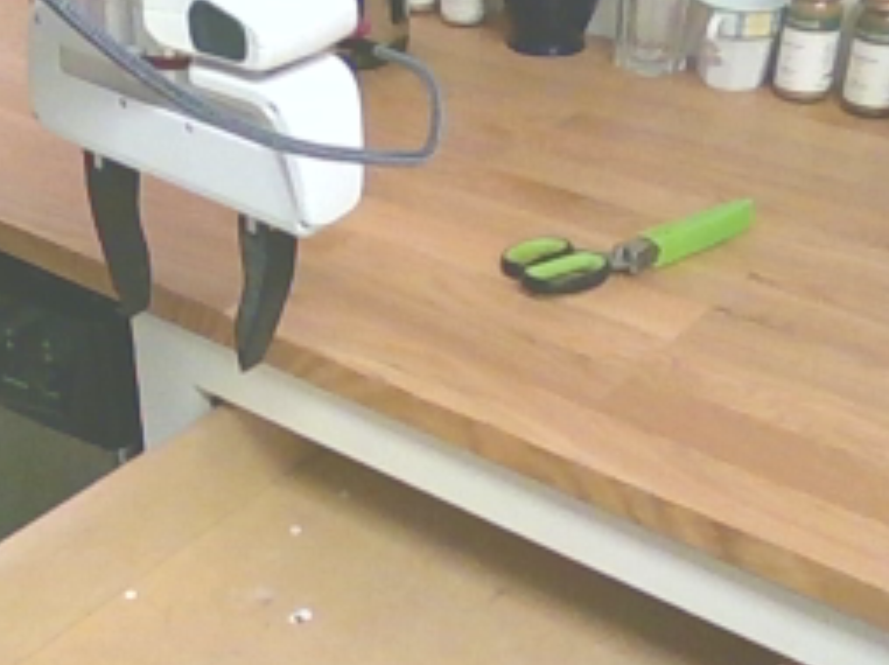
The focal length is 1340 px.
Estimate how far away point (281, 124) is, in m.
0.582
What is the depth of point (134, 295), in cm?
73.6
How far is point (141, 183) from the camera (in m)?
0.710
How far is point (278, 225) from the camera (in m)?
0.640
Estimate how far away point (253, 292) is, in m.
0.665
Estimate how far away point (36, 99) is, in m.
0.701
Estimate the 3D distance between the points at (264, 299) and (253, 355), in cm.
3.5
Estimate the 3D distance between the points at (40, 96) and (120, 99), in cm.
6.4
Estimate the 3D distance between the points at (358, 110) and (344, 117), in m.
0.010
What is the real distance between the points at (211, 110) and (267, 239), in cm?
6.6
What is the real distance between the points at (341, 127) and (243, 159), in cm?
5.0
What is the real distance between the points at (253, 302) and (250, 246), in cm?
3.1
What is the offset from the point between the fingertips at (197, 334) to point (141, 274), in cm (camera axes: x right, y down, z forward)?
-3.1, -3.3, 0.8
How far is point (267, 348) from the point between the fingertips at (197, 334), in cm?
5.0
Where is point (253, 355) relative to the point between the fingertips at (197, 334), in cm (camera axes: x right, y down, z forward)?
3.2, 1.2, -3.8
